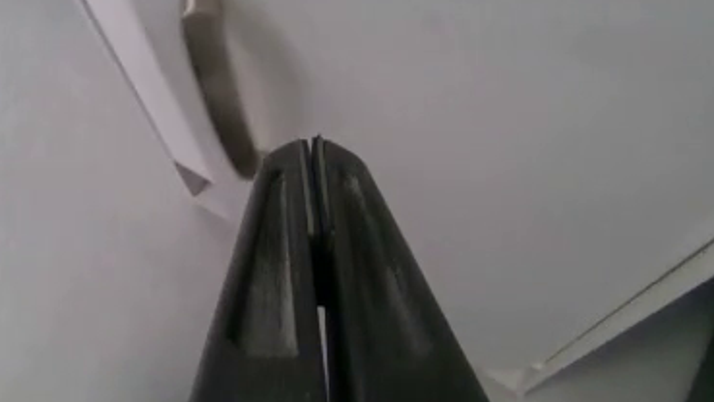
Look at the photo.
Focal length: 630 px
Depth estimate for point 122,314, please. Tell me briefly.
Point 122,314 appears at a camera distance of 99.9 cm.
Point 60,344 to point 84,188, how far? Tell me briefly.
Taking depth into account, point 60,344 and point 84,188 are 27.4 cm apart.
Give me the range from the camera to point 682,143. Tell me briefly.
From the lens, point 682,143 is about 34.9 cm away.
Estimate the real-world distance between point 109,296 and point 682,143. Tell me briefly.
Point 109,296 and point 682,143 are 89.3 cm apart.
